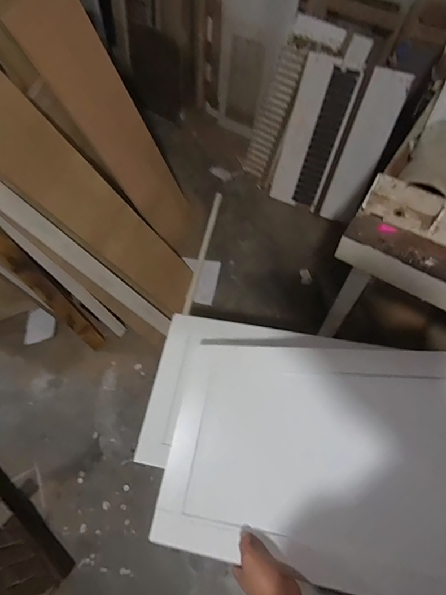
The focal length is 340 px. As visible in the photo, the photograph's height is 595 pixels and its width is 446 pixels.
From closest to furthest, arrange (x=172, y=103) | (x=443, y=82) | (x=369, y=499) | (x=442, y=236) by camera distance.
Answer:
(x=369, y=499) → (x=442, y=236) → (x=443, y=82) → (x=172, y=103)

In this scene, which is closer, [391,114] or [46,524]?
[46,524]

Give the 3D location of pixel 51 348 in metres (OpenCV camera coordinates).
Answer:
(-0.754, 0.222, 1.500)

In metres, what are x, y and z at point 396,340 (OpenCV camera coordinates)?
(0.701, 0.173, 1.385)

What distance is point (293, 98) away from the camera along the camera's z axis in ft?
5.21

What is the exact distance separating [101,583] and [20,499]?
42.0 centimetres

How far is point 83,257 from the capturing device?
3.733 ft

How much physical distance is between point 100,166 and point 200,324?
764 mm

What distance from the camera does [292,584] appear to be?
0.48 m

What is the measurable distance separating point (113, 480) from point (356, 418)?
1.04 metres

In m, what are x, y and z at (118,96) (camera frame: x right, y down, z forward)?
(-0.396, -0.764, 1.302)

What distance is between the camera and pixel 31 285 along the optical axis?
3.816ft

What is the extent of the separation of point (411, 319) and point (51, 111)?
1.49 m

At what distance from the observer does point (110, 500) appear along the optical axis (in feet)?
4.10

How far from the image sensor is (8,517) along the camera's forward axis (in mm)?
1058

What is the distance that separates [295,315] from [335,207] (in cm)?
62.7

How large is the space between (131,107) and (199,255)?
69.4 cm

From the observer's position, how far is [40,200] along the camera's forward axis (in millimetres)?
1022

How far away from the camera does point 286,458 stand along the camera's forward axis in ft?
2.02

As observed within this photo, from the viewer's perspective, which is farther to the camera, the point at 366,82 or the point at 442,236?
the point at 366,82

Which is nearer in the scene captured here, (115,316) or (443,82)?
(443,82)

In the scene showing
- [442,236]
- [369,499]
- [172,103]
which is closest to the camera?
[369,499]

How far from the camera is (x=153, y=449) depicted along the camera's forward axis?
0.82 m
